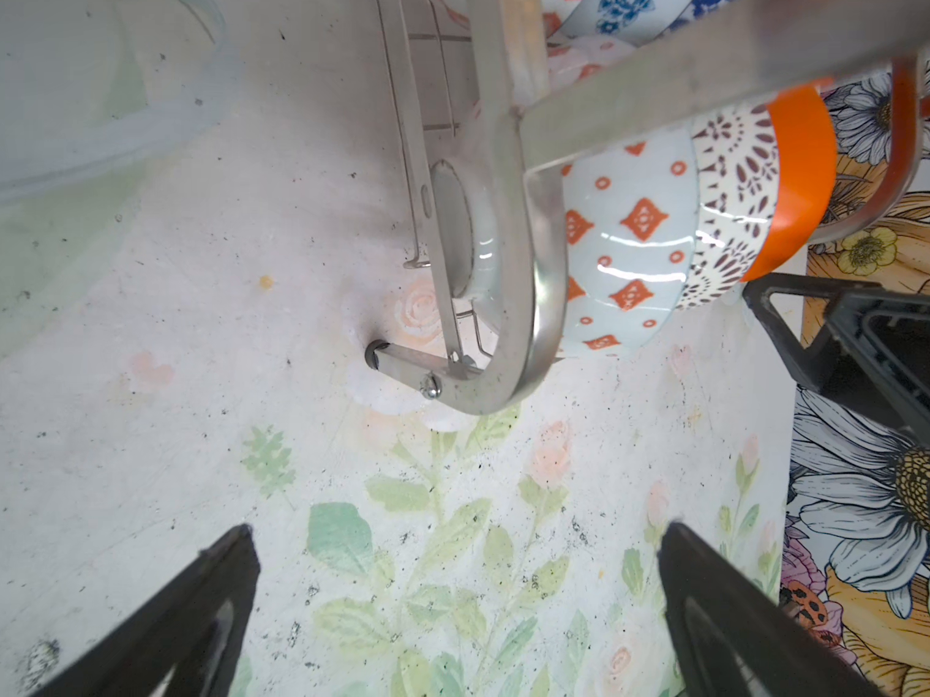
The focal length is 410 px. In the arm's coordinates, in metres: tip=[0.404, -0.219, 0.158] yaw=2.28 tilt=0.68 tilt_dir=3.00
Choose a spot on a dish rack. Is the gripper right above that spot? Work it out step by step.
Dish rack: pixel (779, 27)
Where the gripper would land: (311, 410)
Offset right in the image: about 0.013 m
Offset up in the image: about 0.085 m
Image right, in the arm's axes = (cos(yaw), sin(yaw)) = (cos(2.28), sin(2.28)) = (-0.651, 0.759)
Image up, in the arm's axes = (-sin(yaw), cos(yaw)) = (-0.759, -0.651)
Move = offset right * image right + offset up * image up = 0.013 * (-0.651, 0.759) + 0.085 * (-0.759, -0.651) = (-0.073, -0.045) m
Goal = tip + move = (0.404, -0.219) + (-0.073, -0.045) = (0.331, -0.264) m
Length of the move = sqrt((-0.073)^2 + (-0.045)^2) = 0.086 m
Lined up (within 0.02 m)? 0.086 >= 0.02, so no
